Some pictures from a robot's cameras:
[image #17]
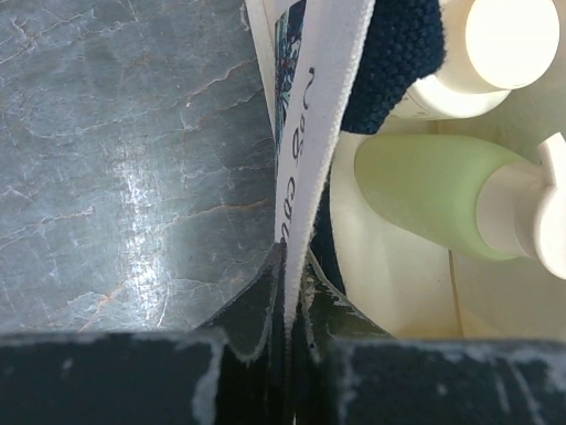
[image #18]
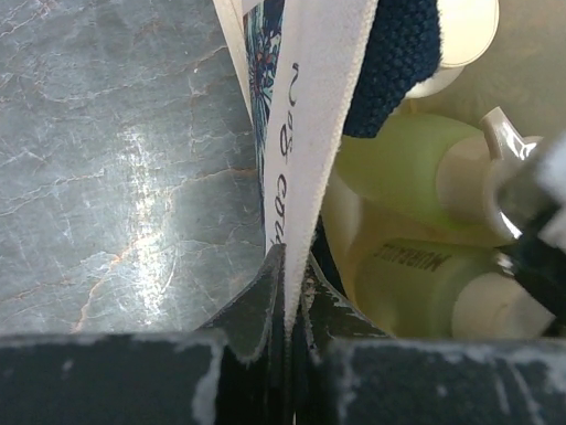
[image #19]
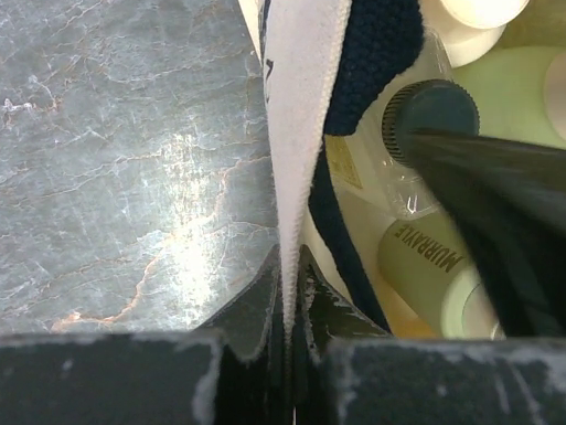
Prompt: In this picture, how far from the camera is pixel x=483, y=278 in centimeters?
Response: Pixel x=483, y=278 sits 10.7 cm from the camera.

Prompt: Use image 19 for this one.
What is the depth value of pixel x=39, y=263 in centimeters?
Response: The distance from the camera to pixel x=39, y=263 comes out to 32.9 cm.

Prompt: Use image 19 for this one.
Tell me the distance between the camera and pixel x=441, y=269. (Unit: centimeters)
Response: Judging by eye, pixel x=441, y=269 is 25.0 cm from the camera.

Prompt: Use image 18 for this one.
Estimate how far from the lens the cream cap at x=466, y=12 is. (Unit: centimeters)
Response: From where the picture was taken, the cream cap at x=466, y=12 is about 18.6 cm away.

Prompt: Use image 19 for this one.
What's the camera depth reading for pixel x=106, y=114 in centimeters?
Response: Along the camera's viewing axis, pixel x=106, y=114 is 31.3 cm out.

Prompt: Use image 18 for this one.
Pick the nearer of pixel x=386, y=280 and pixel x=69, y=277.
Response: Comparing pixel x=386, y=280 with pixel x=69, y=277, the nearer to the camera is pixel x=386, y=280.

